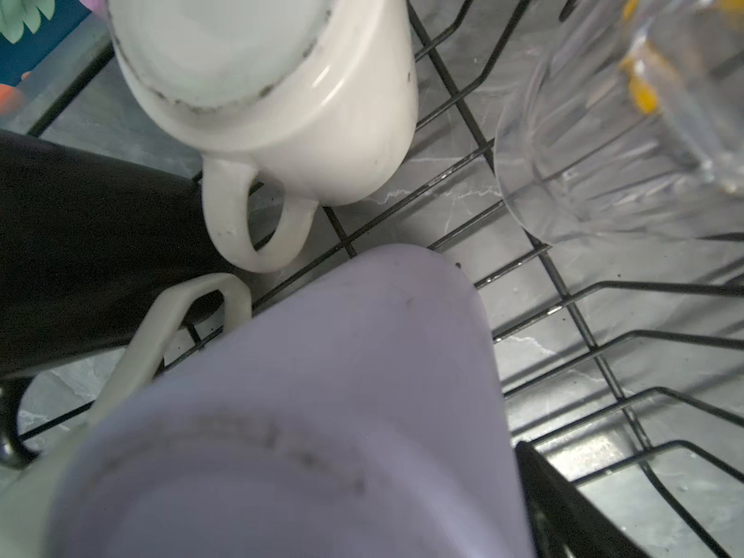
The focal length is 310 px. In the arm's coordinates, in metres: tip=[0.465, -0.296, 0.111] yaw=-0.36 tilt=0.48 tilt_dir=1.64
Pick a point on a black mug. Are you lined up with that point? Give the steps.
Black mug: at (67, 242)
Where the gripper would land: (404, 369)
Offset right in the picture ≈ -0.092 m
Offset up in the picture ≈ 0.062 m
Picture right, in the arm's axes = (cos(yaw), sin(yaw)) = (cos(-0.36), sin(-0.36)) = (0.936, -0.352)
Picture up, in the arm's axes = (-sin(yaw), cos(yaw)) = (0.352, 0.936)
Move = offset right · picture right + offset up · picture up = -0.092 · (0.936, -0.352) + 0.062 · (0.352, 0.936) = (-0.064, 0.090) m
New position = tip + move = (0.465, -0.296) + (-0.064, 0.090) = (0.401, -0.206) m
Length of the move = √((-0.064)² + 0.090²) = 0.110 m
Lined up (within 0.02 m)? 0.110 ≥ 0.02, so no
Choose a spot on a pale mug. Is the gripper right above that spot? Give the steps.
Pale mug: at (284, 96)
Where the gripper would land: (404, 369)
Offset right in the picture ≈ -0.017 m
Offset up in the picture ≈ 0.093 m
Picture right, in the arm's axes = (cos(yaw), sin(yaw)) = (cos(-0.36), sin(-0.36)) = (0.936, -0.352)
Picture up, in the arm's axes = (-sin(yaw), cos(yaw)) = (0.352, 0.936)
Move = offset right · picture right + offset up · picture up = -0.017 · (0.936, -0.352) + 0.093 · (0.352, 0.936) = (0.017, 0.093) m
New position = tip + move = (0.465, -0.296) + (0.017, 0.093) = (0.482, -0.203) m
Length of the move = √(0.017² + 0.093²) = 0.095 m
Lined up (within 0.02 m)? 0.095 ≥ 0.02, so no
